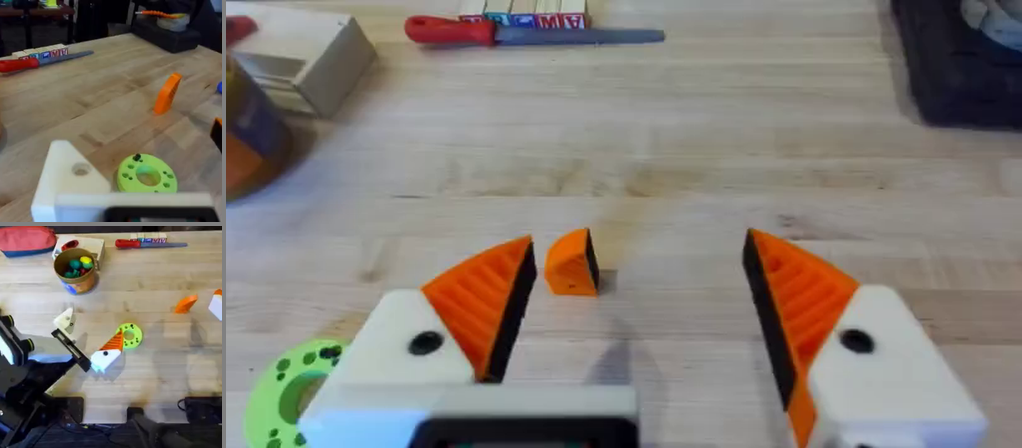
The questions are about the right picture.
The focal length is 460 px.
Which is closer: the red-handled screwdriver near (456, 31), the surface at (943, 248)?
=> Pretty sure it's the surface at (943, 248).
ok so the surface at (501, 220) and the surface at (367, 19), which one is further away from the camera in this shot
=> I'd go with the surface at (367, 19).
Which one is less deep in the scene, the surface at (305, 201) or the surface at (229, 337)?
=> Closer: the surface at (229, 337)
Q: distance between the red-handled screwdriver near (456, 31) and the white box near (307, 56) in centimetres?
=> Estimated: 16 centimetres.
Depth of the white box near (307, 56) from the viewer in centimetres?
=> 48 centimetres from the camera.
